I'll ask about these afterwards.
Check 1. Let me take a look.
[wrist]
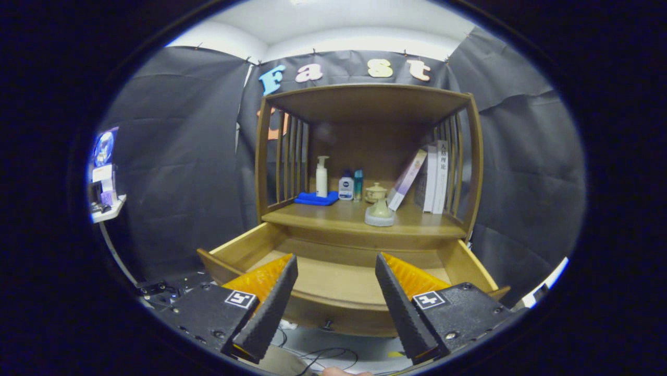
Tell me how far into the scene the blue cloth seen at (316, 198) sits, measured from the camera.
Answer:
23.6 inches.
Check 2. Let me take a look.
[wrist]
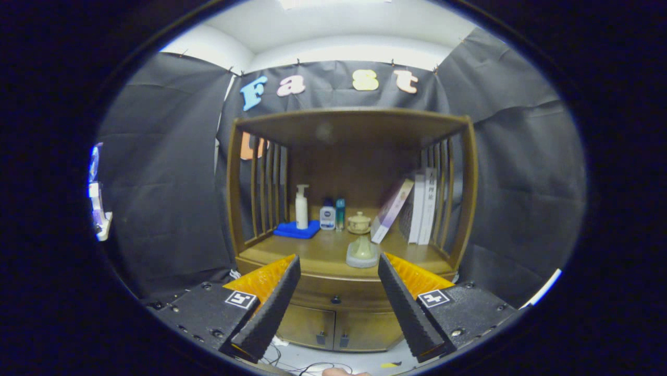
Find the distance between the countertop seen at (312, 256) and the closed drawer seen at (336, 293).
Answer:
5.3 inches.
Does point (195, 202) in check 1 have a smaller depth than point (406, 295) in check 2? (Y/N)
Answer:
N.
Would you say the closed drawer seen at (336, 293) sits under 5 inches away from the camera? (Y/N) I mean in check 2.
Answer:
N.
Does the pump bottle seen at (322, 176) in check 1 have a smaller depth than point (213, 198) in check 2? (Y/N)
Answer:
Y.
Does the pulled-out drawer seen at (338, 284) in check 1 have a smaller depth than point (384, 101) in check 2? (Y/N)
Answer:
Y.
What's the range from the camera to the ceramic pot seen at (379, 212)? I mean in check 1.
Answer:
15.4 inches.
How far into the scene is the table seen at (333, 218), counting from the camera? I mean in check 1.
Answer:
17.7 inches.
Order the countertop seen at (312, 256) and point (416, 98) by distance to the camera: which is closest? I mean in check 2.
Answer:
The countertop seen at (312, 256).
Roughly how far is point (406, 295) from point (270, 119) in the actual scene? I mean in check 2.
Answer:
16.0 inches.
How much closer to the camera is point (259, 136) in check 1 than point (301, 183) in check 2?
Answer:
11.0 inches.
